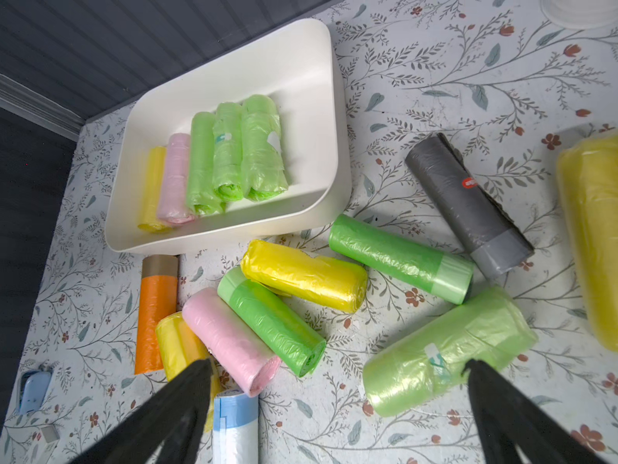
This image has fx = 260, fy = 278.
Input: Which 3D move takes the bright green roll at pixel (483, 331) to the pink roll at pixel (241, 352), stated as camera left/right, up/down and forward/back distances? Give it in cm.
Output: 22.5 to the left, 4.7 down and 7.1 forward
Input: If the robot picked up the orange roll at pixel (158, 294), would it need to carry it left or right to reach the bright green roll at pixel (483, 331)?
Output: right
